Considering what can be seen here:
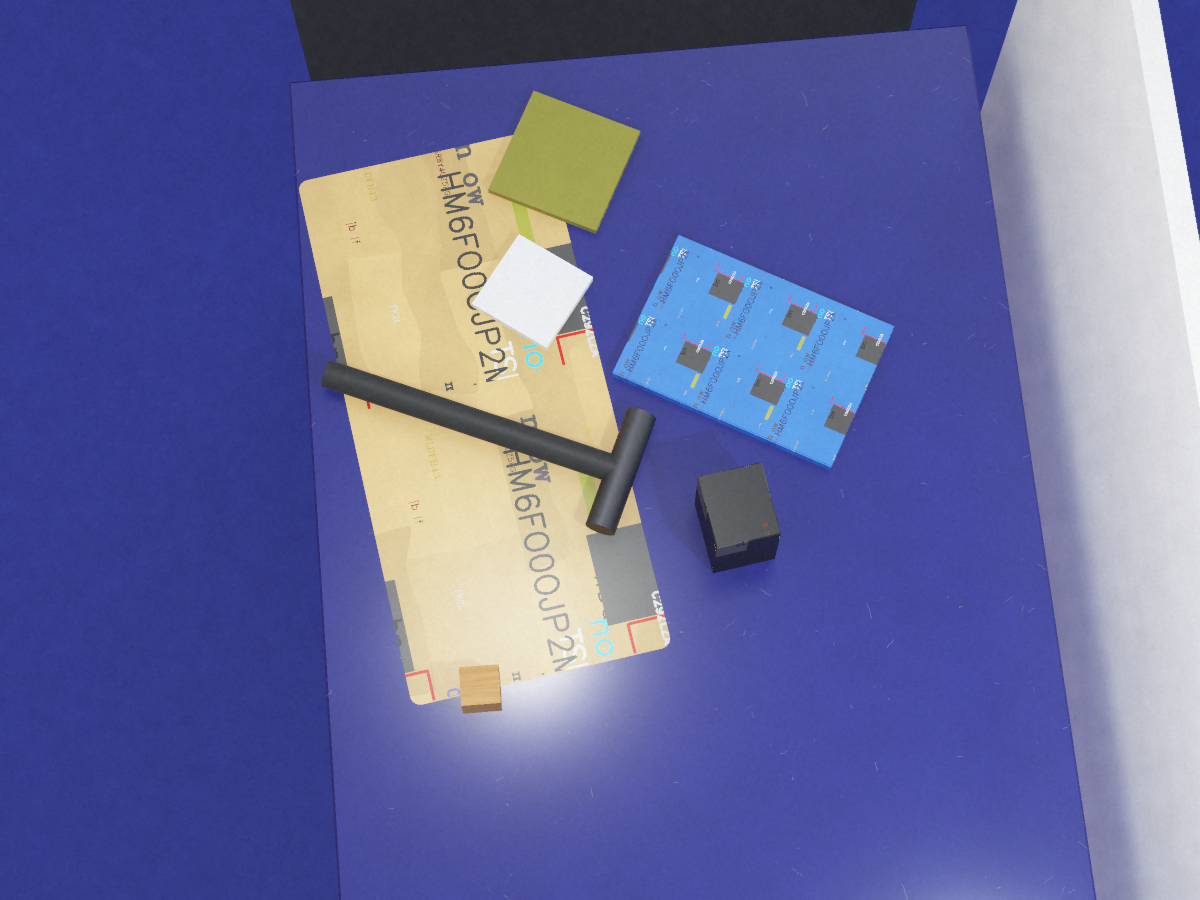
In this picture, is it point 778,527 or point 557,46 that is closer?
point 778,527

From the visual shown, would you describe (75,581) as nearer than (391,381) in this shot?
No

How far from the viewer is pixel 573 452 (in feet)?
7.238

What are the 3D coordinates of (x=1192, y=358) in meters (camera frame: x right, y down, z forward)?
(0.425, -0.066, 1.836)

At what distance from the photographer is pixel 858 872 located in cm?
212.5

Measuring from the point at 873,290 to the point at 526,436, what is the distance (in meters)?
0.340

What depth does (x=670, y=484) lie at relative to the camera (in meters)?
2.224

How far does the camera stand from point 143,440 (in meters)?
3.116

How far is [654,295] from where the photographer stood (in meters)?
2.264

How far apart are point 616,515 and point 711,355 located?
0.562 feet

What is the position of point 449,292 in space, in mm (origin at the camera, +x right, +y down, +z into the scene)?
(-134, -140, 2277)

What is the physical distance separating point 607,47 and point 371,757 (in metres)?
0.916

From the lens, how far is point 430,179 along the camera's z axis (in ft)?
7.575

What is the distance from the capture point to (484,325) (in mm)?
2268

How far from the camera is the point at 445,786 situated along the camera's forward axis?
7.046 feet

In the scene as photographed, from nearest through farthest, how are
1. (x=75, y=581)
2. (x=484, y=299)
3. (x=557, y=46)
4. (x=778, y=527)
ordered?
(x=778, y=527), (x=484, y=299), (x=557, y=46), (x=75, y=581)

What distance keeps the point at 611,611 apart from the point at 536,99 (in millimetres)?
480

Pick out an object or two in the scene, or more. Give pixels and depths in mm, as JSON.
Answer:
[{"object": "box", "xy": [737, 517], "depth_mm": 2128}, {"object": "tile", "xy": [564, 162], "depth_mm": 2304}]
